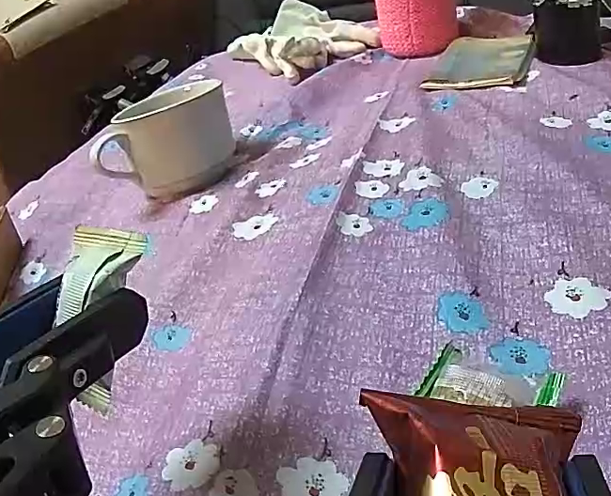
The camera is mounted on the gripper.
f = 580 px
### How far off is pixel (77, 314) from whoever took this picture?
16.9 cm

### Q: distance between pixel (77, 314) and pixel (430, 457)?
11.9 cm

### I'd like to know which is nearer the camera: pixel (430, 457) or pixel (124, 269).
Pixel (430, 457)

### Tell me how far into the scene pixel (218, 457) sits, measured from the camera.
20.9 cm

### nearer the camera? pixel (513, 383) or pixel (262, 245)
Pixel (513, 383)

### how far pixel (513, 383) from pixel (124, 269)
13.9 cm

